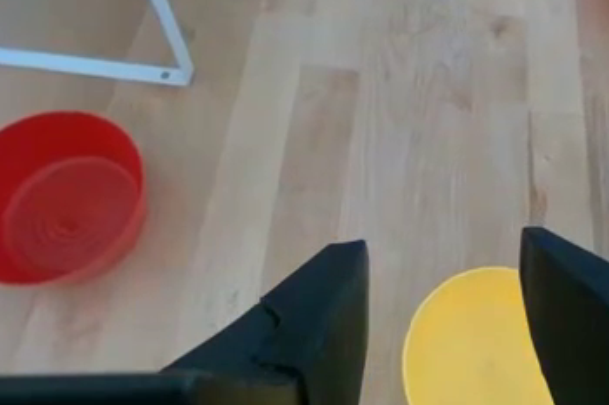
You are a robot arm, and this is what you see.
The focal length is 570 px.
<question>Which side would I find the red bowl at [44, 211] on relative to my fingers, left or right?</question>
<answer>Left</answer>
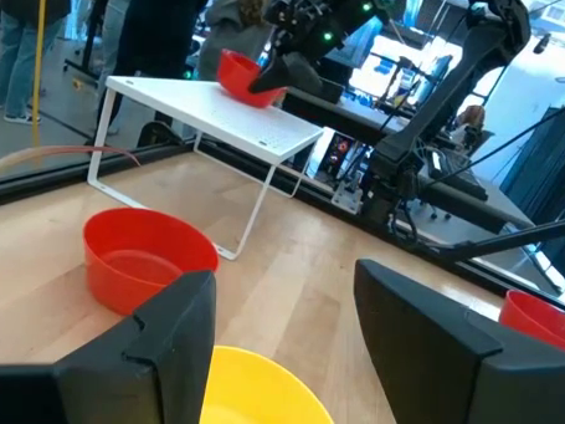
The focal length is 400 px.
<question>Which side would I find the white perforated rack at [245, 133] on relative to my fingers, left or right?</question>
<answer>Left</answer>
